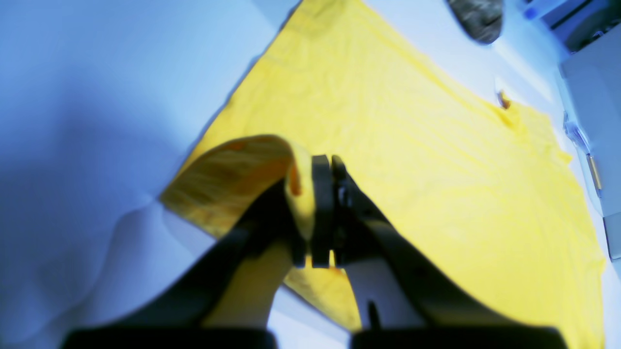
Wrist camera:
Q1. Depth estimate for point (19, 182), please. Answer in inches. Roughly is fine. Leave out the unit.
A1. 6

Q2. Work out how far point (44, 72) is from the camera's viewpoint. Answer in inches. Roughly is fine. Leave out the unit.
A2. 7

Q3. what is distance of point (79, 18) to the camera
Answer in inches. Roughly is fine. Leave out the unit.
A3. 8

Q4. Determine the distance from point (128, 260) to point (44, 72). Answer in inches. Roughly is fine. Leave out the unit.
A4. 5

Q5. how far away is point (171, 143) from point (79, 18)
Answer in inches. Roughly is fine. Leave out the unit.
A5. 5

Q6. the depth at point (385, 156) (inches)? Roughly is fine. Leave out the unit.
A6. 11

